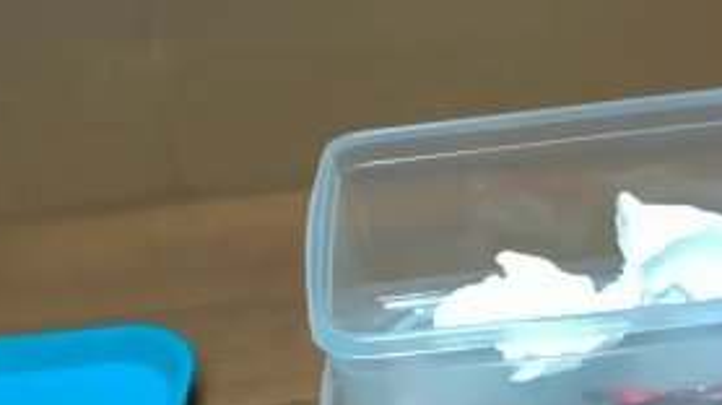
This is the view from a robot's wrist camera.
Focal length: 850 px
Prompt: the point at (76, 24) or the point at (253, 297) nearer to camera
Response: point at (253, 297)

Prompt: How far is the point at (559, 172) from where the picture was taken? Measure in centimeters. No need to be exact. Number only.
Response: 44

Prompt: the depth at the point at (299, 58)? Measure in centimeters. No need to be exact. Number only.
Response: 60

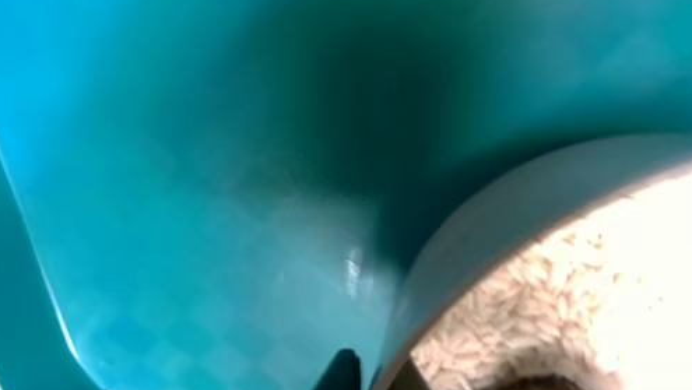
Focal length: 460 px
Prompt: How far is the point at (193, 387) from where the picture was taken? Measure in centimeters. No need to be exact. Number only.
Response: 14

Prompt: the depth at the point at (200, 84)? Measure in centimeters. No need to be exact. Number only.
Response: 10

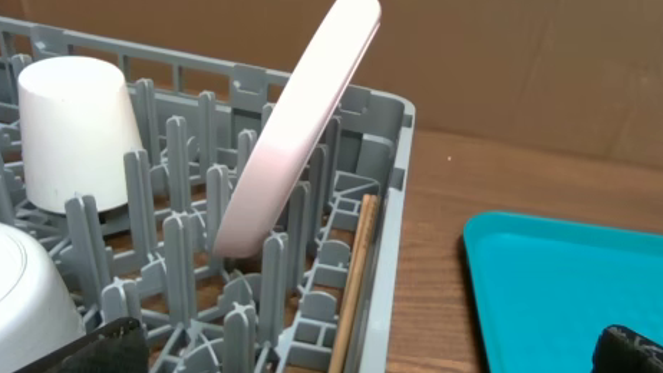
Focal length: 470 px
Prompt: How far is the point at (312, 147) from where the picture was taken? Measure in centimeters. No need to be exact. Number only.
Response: 21

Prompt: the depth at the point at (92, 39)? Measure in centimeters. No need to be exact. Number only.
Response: 43

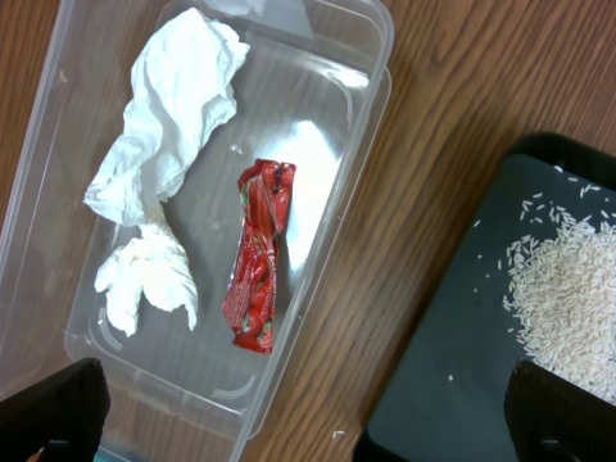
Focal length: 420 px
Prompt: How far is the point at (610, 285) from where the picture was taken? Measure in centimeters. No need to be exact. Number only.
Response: 29

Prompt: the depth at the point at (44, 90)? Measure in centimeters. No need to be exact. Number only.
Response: 24

